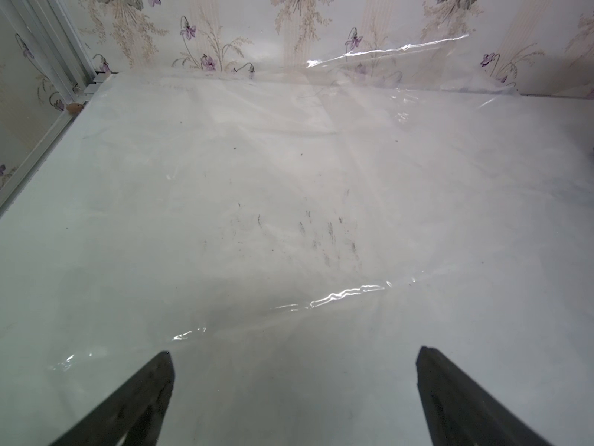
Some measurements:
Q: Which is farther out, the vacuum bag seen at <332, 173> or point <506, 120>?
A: Point <506, 120>.
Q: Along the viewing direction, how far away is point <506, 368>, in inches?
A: 6.5 in.
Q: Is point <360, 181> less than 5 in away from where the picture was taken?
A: No.
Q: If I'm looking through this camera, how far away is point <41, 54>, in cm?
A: 30.7 cm.
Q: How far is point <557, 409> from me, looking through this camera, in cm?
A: 15.3 cm.
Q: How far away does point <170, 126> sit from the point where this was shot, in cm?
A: 29.2 cm.
